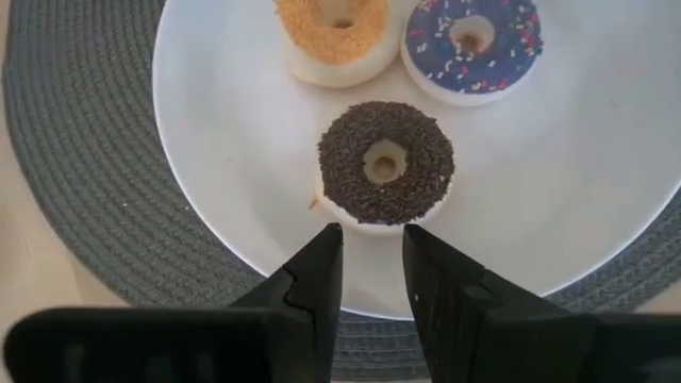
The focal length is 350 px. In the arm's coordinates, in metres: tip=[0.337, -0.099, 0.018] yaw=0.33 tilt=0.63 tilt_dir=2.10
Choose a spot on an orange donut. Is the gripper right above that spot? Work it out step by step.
Orange donut: pixel (339, 31)
Where the gripper would land: (376, 252)
Gap right in the picture ≈ -0.011 m
Gap up in the picture ≈ 0.079 m
Picture right, in the arm's axes = (cos(yaw), sin(yaw)) = (cos(0.33), sin(0.33)) = (0.946, 0.324)
Picture up, in the arm's axes = (-sin(yaw), cos(yaw)) = (-0.324, 0.946)
Move = gap right × picture right + gap up × picture up = -0.011 × (0.946, 0.324) + 0.079 × (-0.324, 0.946) = (-0.036, 0.071) m
Goal = tip + move = (0.337, -0.099) + (-0.036, 0.071) = (0.301, -0.028) m
Distance to move = √((-0.036)² + 0.071²) = 0.080 m
Lined up (within 0.02 m)? 0.080 ≥ 0.02, so no
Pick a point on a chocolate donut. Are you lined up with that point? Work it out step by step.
Chocolate donut: pixel (385, 163)
Where the gripper would land: (376, 252)
Gap right in the picture ≈ 0.005 m
Gap up in the picture ≈ 0.029 m
Picture right, in the arm's axes = (cos(yaw), sin(yaw)) = (cos(0.33), sin(0.33)) = (0.946, 0.324)
Picture up, in the arm's axes = (-sin(yaw), cos(yaw)) = (-0.324, 0.946)
Move = gap right × picture right + gap up × picture up = 0.005 × (0.946, 0.324) + 0.029 × (-0.324, 0.946) = (-0.005, 0.029) m
Goal = tip + move = (0.337, -0.099) + (-0.005, 0.029) = (0.332, -0.070) m
Distance to move = √((-0.005)² + 0.029²) = 0.029 m
Lined up (within 0.02 m)? 0.029 ≥ 0.02, so no
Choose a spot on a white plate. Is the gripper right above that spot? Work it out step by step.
White plate: pixel (213, 127)
Where the gripper would land: (376, 252)
Gap right in the picture ≈ -0.067 m
Gap up in the picture ≈ 0.052 m
Picture right, in the arm's axes = (cos(yaw), sin(yaw)) = (cos(0.33), sin(0.33)) = (0.946, 0.324)
Picture up, in the arm's axes = (-sin(yaw), cos(yaw)) = (-0.324, 0.946)
Move = gap right × picture right + gap up × picture up = -0.067 × (0.946, 0.324) + 0.052 × (-0.324, 0.946) = (-0.080, 0.027) m
Goal = tip + move = (0.337, -0.099) + (-0.080, 0.027) = (0.257, -0.072) m
Distance to move = √((-0.080)² + 0.027²) = 0.084 m
Lined up (within 0.02 m)? 0.084 ≥ 0.02, so no
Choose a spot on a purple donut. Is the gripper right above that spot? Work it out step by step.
Purple donut: pixel (471, 43)
Where the gripper would land: (376, 252)
Gap right in the picture ≈ 0.036 m
Gap up in the picture ≈ 0.073 m
Picture right, in the arm's axes = (cos(yaw), sin(yaw)) = (cos(0.33), sin(0.33)) = (0.946, 0.324)
Picture up, in the arm's axes = (-sin(yaw), cos(yaw)) = (-0.324, 0.946)
Move = gap right × picture right + gap up × picture up = 0.036 × (0.946, 0.324) + 0.073 × (-0.324, 0.946) = (0.010, 0.081) m
Goal = tip + move = (0.337, -0.099) + (0.010, 0.081) = (0.347, -0.018) m
Distance to move = √(0.010² + 0.081²) = 0.082 m
Lined up (within 0.02 m)? 0.082 ≥ 0.02, so no
